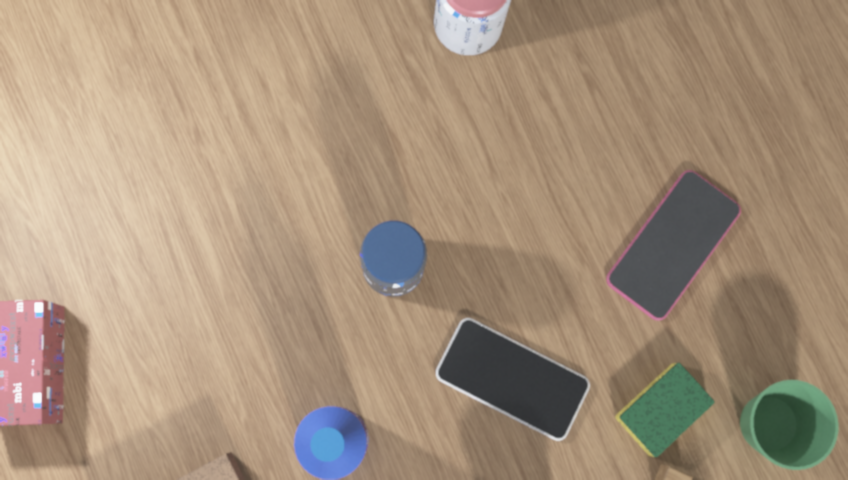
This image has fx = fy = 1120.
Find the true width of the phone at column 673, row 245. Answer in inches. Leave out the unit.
3.0
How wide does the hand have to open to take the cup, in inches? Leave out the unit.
3.8
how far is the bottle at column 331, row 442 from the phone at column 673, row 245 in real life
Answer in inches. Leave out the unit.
17.3
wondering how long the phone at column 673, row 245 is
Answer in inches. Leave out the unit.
6.2
